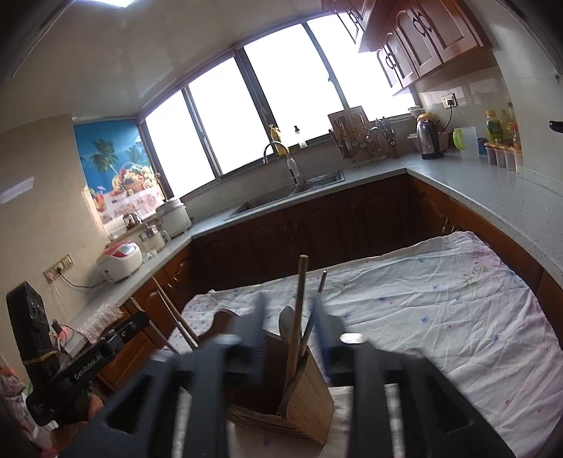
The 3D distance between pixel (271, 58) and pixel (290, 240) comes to 5.3 ft.
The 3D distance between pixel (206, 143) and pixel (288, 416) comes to 7.1 ft.
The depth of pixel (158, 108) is 5.7 ft.
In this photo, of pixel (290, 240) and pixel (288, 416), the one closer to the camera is pixel (288, 416).
